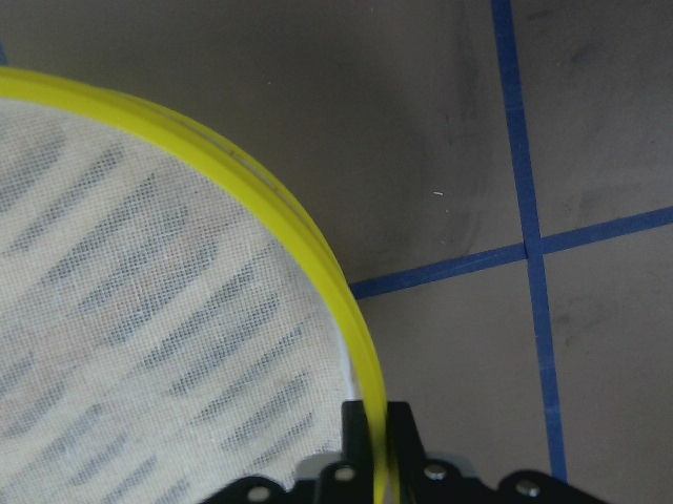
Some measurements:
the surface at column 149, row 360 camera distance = 172 millimetres
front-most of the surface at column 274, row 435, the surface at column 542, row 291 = the surface at column 274, row 435
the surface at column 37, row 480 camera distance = 179 millimetres
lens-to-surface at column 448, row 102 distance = 247 millimetres
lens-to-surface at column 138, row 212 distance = 158 millimetres
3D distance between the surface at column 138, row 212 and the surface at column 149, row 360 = 54 millimetres
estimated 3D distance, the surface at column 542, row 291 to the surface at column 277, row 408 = 171 millimetres
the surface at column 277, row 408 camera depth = 178 millimetres
